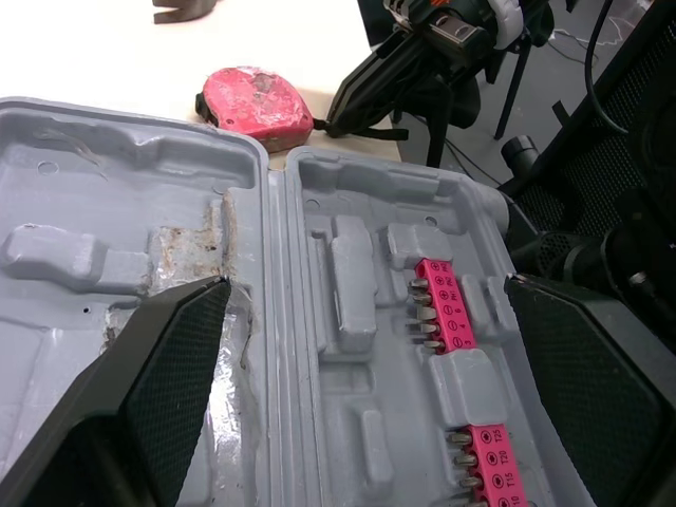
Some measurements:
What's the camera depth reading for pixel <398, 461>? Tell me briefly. 16.1 centimetres from the camera.
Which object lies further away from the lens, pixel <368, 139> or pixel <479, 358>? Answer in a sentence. Pixel <368, 139> sits farther back.
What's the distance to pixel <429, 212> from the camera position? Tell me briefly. 24.3 centimetres or so.
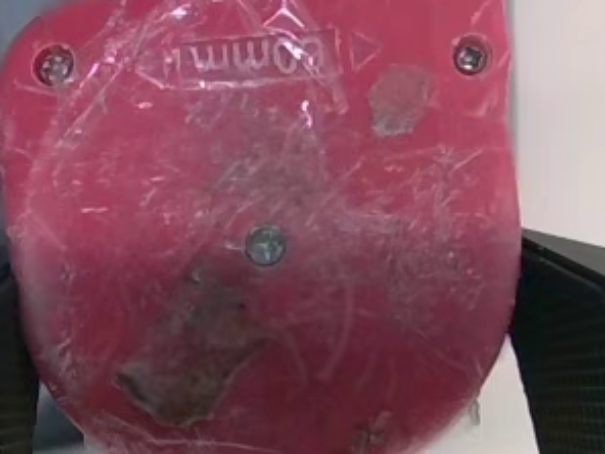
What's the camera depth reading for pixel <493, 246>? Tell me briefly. 9.0 centimetres from the camera.
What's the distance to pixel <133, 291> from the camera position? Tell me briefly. 8.4 centimetres or so.
